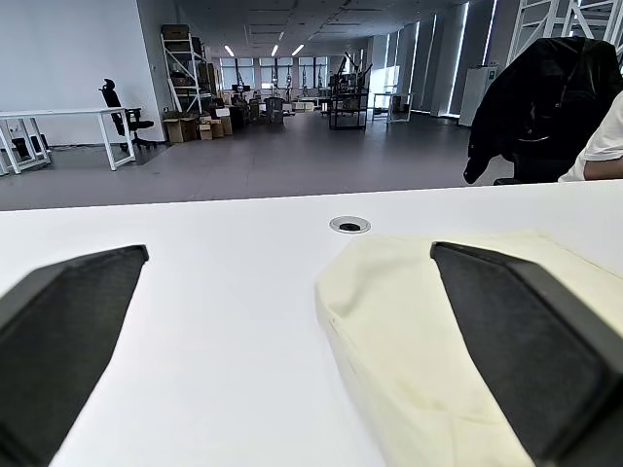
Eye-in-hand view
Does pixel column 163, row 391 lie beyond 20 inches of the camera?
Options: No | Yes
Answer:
No
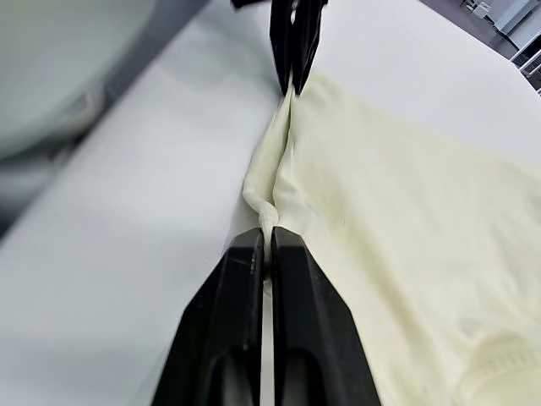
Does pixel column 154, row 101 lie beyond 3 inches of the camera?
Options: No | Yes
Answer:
Yes
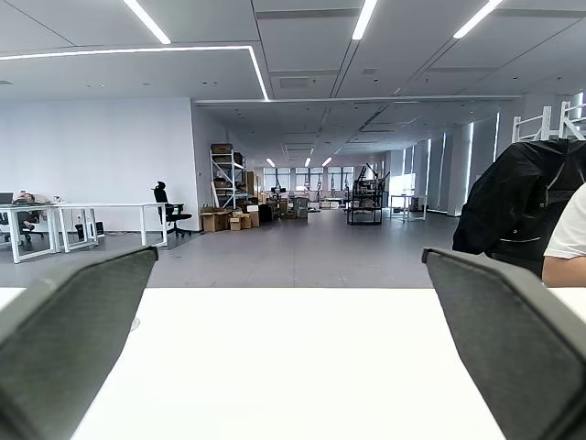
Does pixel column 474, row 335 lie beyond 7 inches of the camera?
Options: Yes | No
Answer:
No
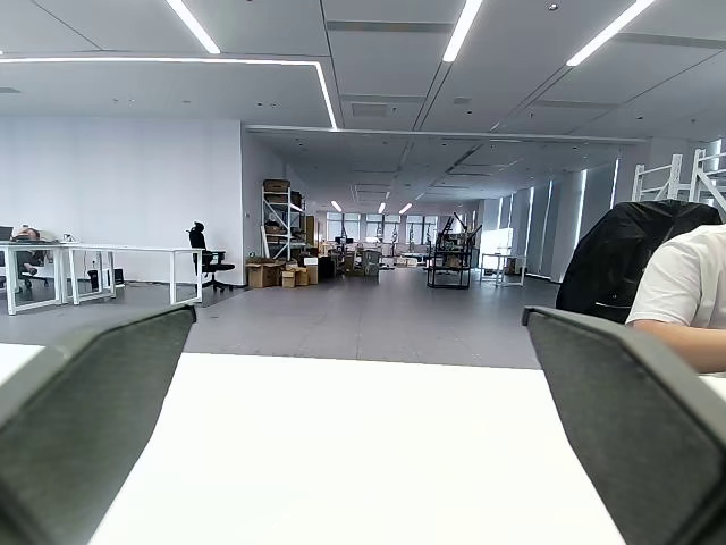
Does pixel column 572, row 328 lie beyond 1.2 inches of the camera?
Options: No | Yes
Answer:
Yes
